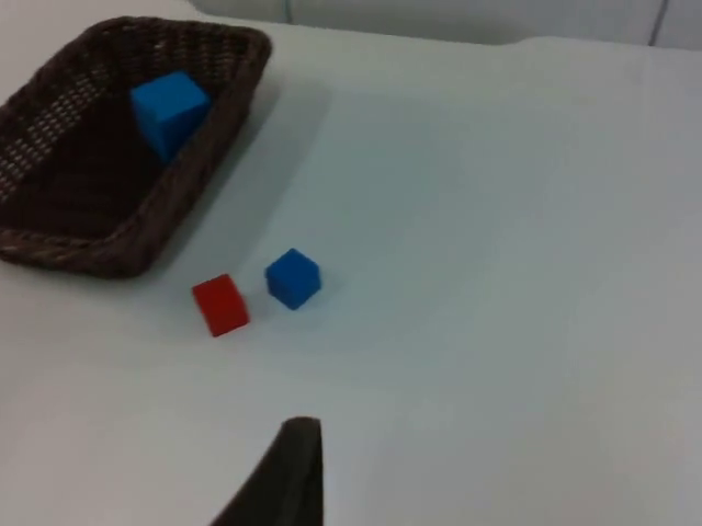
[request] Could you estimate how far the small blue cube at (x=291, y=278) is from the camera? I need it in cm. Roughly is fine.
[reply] Depth: 48 cm.
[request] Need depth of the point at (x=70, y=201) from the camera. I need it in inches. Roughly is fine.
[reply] The point at (x=70, y=201) sits about 22 in away.
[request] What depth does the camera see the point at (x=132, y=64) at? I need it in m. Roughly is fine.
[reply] Around 0.66 m.
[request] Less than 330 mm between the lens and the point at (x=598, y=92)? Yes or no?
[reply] no
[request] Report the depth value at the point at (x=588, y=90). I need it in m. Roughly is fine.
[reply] It's about 0.65 m away.
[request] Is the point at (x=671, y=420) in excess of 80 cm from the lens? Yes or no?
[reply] no
